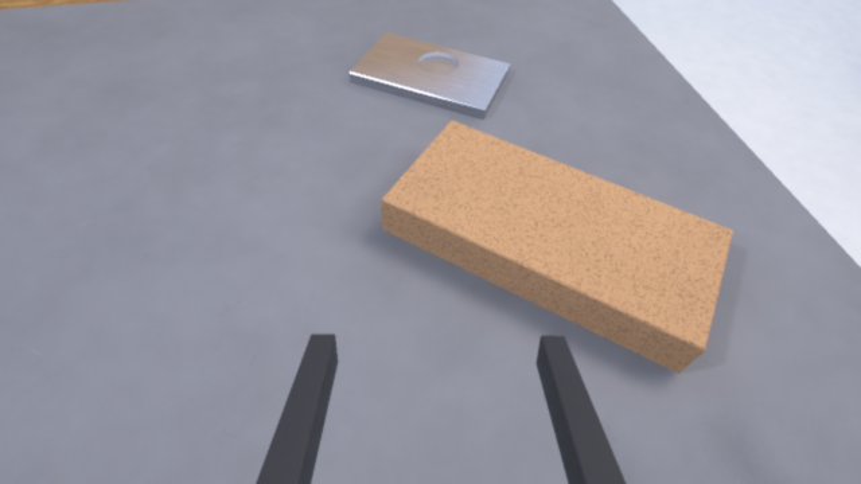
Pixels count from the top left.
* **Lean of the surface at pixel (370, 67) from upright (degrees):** 90 deg
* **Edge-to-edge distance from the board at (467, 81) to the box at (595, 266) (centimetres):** 4.3 centimeters
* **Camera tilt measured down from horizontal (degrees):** 52 deg
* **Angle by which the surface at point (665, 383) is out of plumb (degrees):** 90 deg
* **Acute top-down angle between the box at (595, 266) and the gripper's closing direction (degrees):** 30 deg
